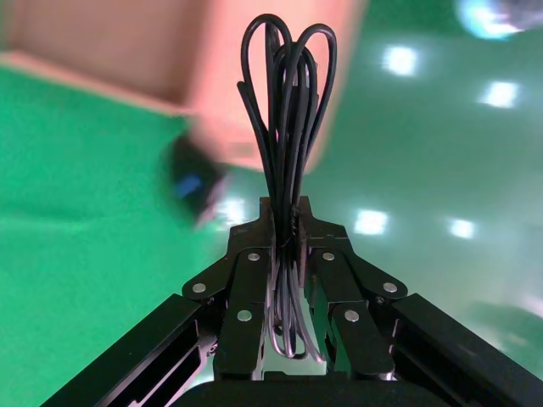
**Question:** Need the camera-distance difference: the point at (540, 207) minus the point at (25, 298).
Options: 30.8 cm | 16.7 cm | 56.6 cm | 104.3 cm
**Answer:** 56.6 cm

**Question:** Estimate the true distance between the point at (25, 298) and the point at (98, 147).
Options: 33.3 cm | 18.5 cm
**Answer:** 18.5 cm

**Question:** Tell me the distance between the point at (182, 44) and the point at (115, 86).
Options: 1.3 cm | 2.6 cm | 9.3 cm | 4.9 cm
**Answer:** 9.3 cm

**Question:** Depth estimate for the point at (182, 44), please.
Options: 43.2 cm | 26.6 cm
**Answer:** 43.2 cm

